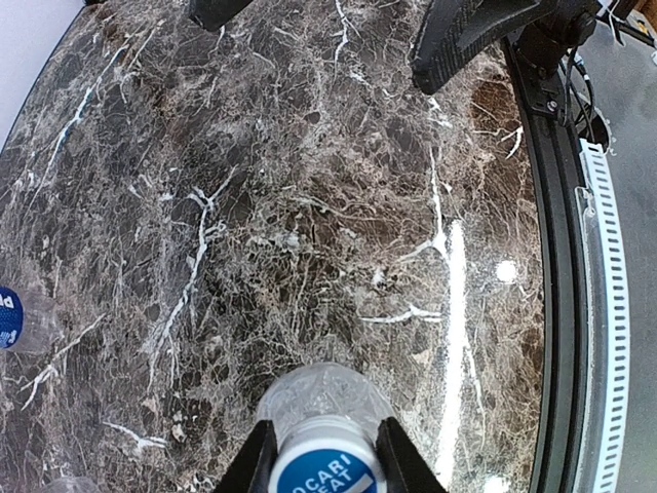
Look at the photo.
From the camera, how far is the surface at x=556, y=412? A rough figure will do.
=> 26 cm.
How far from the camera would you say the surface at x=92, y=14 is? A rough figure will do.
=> 43 cm.
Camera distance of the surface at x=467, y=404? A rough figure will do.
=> 27 cm.
